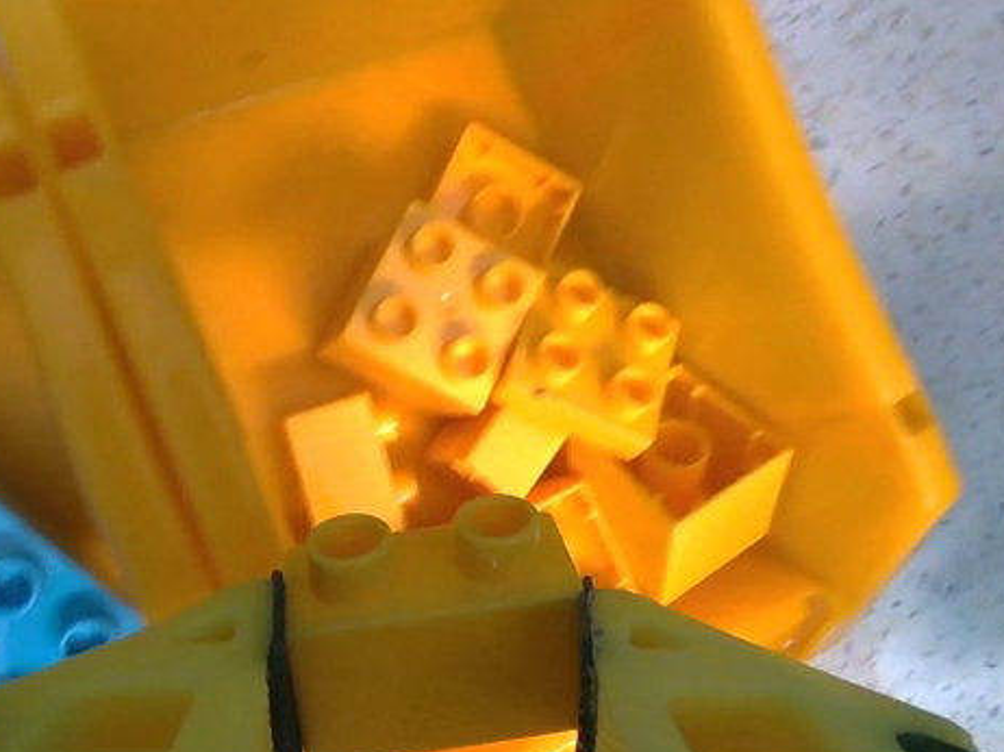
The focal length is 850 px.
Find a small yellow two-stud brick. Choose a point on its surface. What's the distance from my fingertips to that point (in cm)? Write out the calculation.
Where the fingertips would meet: pixel (435, 637), depth ≈ 9.3 cm
Small yellow two-stud brick: pixel (424, 622), depth ≈ 8.1 cm
Ahead = object depth − fingertip depth = 8.1 − 9.3 = -1.2 cm
Right of the fingertips ≈ -0.1 cm
Down from the fingertips ≈ -0.6 cm
Total distance = √(ahead² + right² + down²) = √((-1.2)² + (-0.1)² + (-0.6)²) = 1.3 cm
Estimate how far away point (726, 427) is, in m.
0.177
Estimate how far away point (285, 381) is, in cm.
19.6
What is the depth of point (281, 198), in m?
0.200
